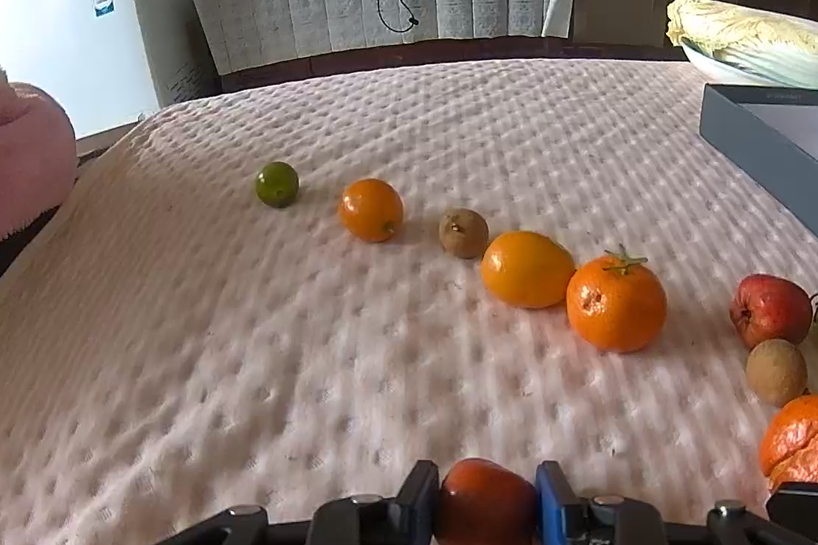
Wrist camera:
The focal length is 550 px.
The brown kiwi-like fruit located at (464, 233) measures 0.024 metres across.
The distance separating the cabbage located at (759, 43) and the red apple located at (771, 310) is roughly 0.401 metres.
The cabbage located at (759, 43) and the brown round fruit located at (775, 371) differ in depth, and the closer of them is the brown round fruit.
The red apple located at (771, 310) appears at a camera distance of 0.197 metres.
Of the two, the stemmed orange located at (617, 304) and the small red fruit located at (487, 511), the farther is the stemmed orange.
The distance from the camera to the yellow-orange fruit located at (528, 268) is 0.221 metres.
